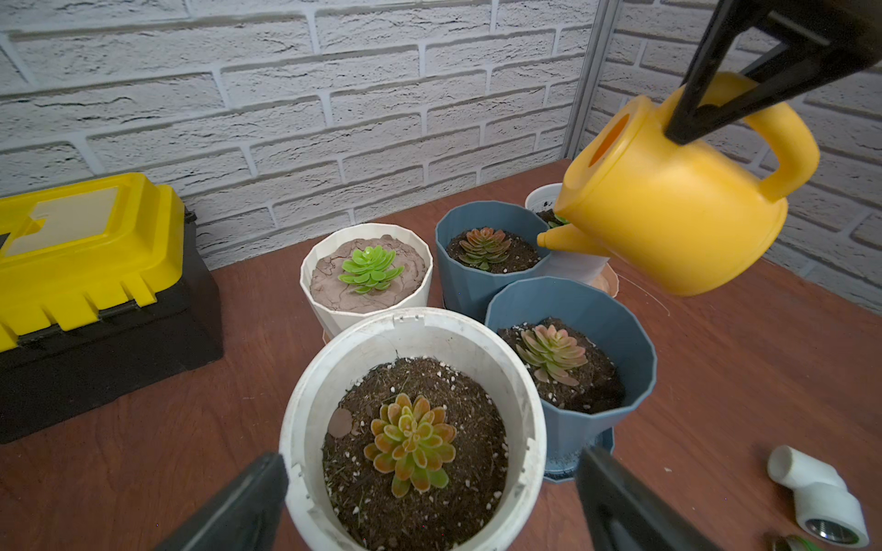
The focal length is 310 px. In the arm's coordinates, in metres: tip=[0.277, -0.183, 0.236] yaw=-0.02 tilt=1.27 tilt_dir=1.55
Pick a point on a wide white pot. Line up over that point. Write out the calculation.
Wide white pot: at (306, 406)
Where the gripper would land: (428, 543)
Offset right in the picture ≈ -0.085 m
Offset up in the picture ≈ 0.065 m
Picture right, in the arm's axes = (cos(yaw), sin(yaw)) = (cos(-0.02), sin(-0.02)) = (1.000, -0.020)
Picture up, in the arm's axes = (-sin(yaw), cos(yaw)) = (0.020, 1.000)
Move = offset right × picture right + offset up × picture up = -0.085 × (1.000, -0.020) + 0.065 × (0.020, 1.000) = (-0.084, 0.067) m
Goal = tip + move = (0.277, -0.183) + (-0.084, 0.067) = (0.193, -0.116) m
Length of the move = √((-0.084)² + 0.067²) = 0.107 m
Lined up before the move (within 0.02 m)? 0.107 ≥ 0.02, so no
